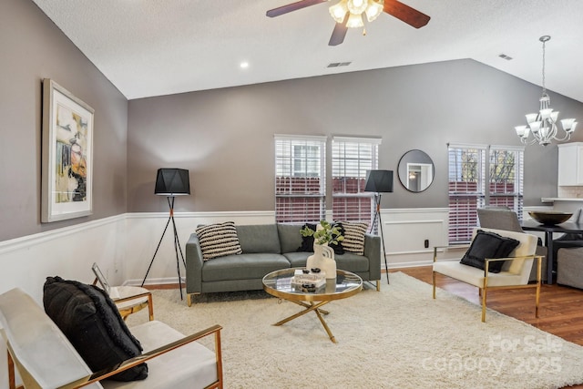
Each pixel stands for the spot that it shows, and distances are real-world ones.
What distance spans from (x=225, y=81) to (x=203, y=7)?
1.90 meters

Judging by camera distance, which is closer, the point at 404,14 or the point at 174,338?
the point at 174,338

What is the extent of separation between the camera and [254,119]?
473cm

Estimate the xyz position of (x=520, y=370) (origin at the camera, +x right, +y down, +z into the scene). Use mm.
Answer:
(1620, 1243, 2264)

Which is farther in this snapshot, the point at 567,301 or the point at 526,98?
the point at 526,98

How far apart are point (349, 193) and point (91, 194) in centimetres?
352

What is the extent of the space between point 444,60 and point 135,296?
18.6ft

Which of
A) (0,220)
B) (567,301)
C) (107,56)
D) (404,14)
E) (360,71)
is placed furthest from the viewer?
(360,71)

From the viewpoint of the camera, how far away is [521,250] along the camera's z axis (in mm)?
3314

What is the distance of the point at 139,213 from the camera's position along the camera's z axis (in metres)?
4.38

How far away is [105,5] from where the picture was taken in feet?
7.30

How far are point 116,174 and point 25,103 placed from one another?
6.47 ft

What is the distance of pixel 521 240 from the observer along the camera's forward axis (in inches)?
132

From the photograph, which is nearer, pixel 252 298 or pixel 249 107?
pixel 252 298

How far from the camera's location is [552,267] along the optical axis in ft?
14.9

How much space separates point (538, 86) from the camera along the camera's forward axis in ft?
19.9

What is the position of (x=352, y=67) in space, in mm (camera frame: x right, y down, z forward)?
(908, -1899, 4801)

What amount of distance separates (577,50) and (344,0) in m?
4.54

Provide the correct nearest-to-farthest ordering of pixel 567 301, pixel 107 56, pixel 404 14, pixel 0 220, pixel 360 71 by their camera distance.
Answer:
pixel 0 220
pixel 404 14
pixel 107 56
pixel 567 301
pixel 360 71

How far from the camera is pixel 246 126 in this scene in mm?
4707

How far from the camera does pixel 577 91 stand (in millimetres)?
5938

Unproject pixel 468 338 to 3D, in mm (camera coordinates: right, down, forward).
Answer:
(1520, 1235, 2746)

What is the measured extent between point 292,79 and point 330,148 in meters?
1.19
